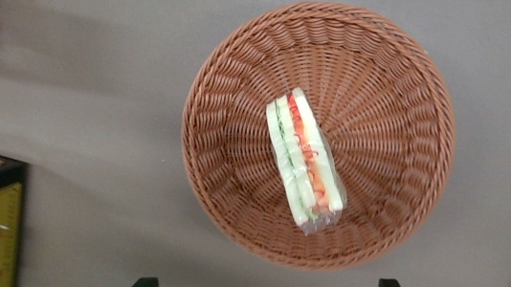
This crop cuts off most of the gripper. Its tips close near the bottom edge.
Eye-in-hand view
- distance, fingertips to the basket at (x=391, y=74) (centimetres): 31.4
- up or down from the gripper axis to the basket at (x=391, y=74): up
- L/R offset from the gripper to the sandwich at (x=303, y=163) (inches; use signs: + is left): -0.7
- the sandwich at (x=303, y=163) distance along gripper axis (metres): 0.203
